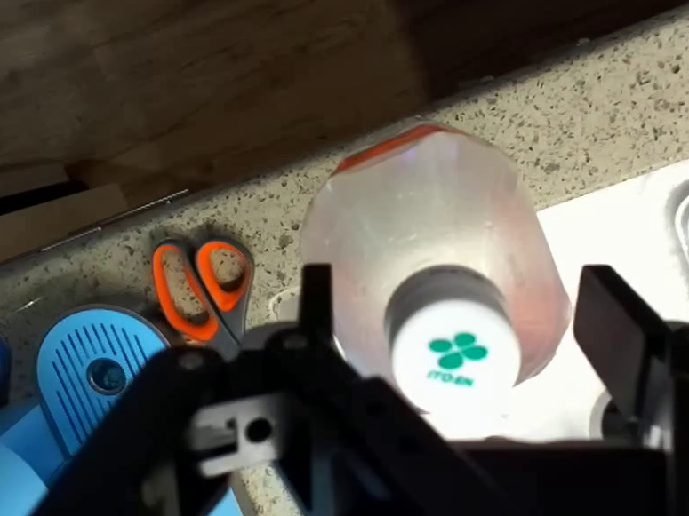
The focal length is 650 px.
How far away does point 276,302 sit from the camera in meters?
0.457

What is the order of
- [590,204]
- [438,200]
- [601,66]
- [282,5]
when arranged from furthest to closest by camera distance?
[282,5]
[590,204]
[601,66]
[438,200]

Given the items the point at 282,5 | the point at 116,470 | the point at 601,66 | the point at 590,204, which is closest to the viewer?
the point at 116,470

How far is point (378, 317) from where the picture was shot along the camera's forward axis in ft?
0.572

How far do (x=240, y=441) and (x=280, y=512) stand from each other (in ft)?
1.333

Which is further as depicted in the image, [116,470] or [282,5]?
[282,5]

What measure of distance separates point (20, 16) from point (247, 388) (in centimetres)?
134.2

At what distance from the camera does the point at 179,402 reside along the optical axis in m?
0.104

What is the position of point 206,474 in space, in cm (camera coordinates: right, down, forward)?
(-2.4, 3.8, 11.5)

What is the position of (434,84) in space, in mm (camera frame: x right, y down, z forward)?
(167, -324, 1207)

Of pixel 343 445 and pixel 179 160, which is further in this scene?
pixel 179 160

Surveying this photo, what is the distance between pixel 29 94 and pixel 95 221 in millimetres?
300

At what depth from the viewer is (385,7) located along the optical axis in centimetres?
117.9

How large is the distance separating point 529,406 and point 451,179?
498 mm

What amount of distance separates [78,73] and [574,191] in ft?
3.565

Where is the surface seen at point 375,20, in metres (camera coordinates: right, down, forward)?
(0.057, -0.436, 1.185)

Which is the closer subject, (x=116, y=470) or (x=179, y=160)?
(x=116, y=470)

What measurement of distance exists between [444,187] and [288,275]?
0.274m

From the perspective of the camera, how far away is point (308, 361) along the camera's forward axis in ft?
0.384

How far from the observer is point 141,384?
0.109 m

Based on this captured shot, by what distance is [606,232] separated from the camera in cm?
59.5

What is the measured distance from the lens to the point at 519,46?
1180mm

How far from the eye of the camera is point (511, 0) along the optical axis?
116.1 cm
